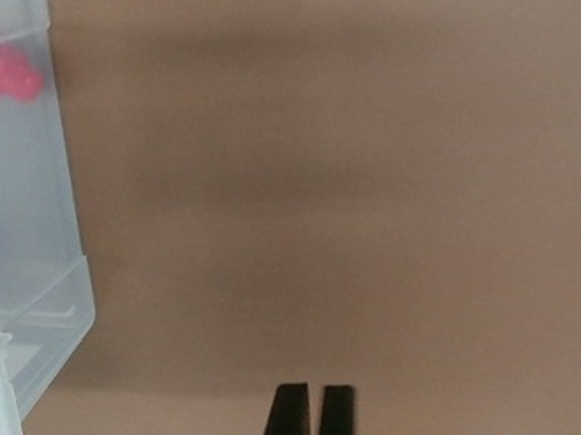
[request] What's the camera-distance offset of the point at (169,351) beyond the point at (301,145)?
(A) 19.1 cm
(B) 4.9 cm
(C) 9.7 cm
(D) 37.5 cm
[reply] C
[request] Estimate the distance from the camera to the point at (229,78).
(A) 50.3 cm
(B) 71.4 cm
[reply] A
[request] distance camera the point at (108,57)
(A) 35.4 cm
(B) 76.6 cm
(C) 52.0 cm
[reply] C
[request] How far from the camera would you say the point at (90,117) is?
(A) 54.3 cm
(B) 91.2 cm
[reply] A
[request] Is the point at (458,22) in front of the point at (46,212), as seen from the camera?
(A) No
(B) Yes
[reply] B
